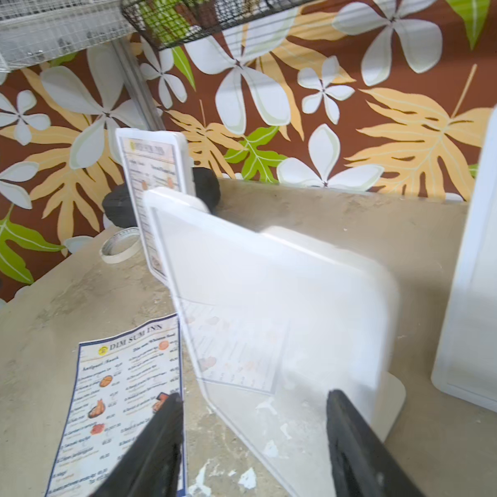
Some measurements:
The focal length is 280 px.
Would the gripper still be short of the menus at (x=129, y=373) after advancing 8.6 centimeters in the direction it points? -> yep
What's the lateral misalignment of the menus at (x=129, y=373) relative to the jaws (centimetres)? Digits only. Count right as positive. -> -15.8
